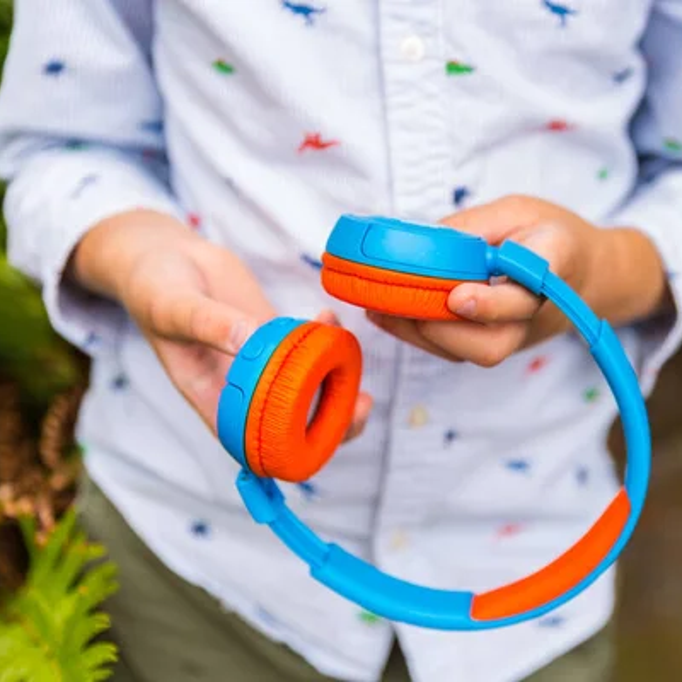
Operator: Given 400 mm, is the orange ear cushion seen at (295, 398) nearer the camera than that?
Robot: no
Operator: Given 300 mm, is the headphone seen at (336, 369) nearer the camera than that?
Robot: no
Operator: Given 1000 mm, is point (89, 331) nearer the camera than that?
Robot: yes
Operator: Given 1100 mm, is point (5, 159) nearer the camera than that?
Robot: yes
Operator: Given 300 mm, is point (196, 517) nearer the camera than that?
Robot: no
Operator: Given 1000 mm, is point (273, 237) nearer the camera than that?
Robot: yes
